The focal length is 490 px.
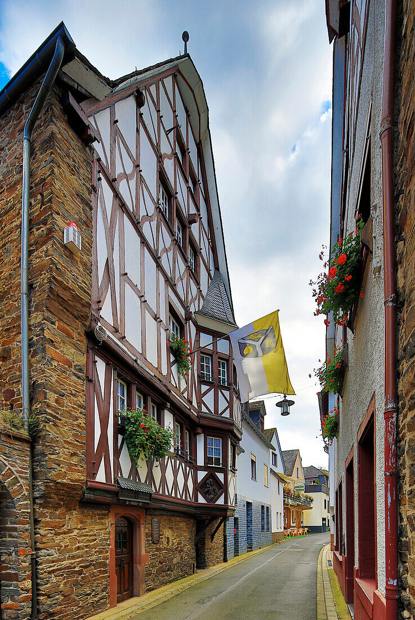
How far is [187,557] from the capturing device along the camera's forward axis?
41.8 feet

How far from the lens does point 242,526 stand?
2019 cm

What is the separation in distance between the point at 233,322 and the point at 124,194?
7.18 metres

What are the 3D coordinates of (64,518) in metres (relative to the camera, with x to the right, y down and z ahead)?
(-1.97, 2.87, 6.76)

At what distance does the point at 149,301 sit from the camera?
11.0 metres

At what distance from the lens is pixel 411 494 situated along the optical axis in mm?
2639

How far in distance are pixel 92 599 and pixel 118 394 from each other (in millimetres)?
3269

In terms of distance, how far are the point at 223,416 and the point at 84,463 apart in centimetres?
842

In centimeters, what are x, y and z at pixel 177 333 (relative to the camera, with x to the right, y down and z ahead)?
(-83, 65, 1344)

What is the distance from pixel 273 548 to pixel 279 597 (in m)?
17.0

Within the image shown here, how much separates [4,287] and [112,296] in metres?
1.92

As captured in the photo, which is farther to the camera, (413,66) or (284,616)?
(284,616)

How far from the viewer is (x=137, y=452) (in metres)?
9.15

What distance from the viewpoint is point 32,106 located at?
7.59 metres

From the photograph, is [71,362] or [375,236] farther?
[71,362]

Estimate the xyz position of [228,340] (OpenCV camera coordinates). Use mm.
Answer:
(700, 1013, 16516)

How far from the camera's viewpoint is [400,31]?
3.08 meters

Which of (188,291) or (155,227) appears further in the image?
(188,291)

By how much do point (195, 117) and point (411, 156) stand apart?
49.9 ft

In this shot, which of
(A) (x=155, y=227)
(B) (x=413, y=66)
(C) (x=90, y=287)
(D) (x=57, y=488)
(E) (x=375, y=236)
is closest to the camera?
(B) (x=413, y=66)

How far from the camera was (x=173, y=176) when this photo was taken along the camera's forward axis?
13.9 meters

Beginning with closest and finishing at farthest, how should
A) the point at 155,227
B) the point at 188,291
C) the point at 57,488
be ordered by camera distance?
the point at 57,488, the point at 155,227, the point at 188,291

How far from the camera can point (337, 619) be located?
739cm
